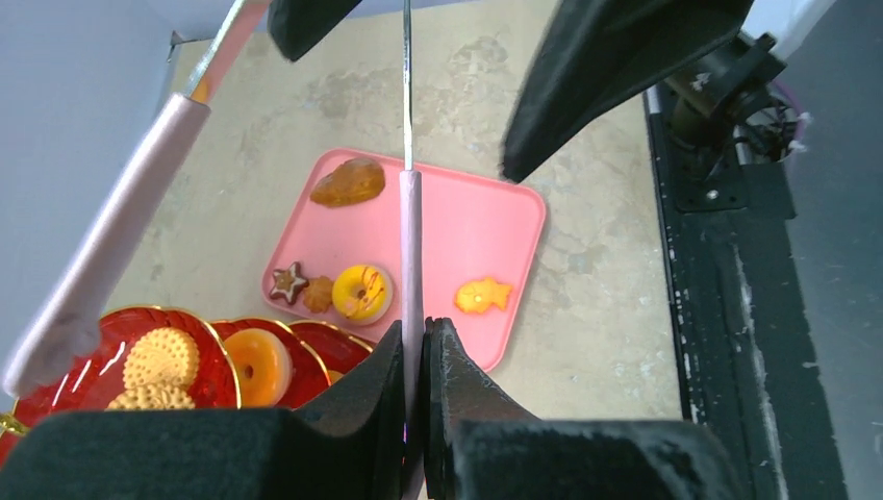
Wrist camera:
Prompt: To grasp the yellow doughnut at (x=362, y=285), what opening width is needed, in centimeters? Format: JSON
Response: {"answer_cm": 6.6}

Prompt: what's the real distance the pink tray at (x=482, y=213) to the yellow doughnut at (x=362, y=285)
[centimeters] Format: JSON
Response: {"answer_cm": 16.2}

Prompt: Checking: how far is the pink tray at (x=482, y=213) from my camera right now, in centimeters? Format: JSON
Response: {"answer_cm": 52.6}

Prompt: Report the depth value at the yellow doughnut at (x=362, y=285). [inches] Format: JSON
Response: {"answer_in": 20.0}

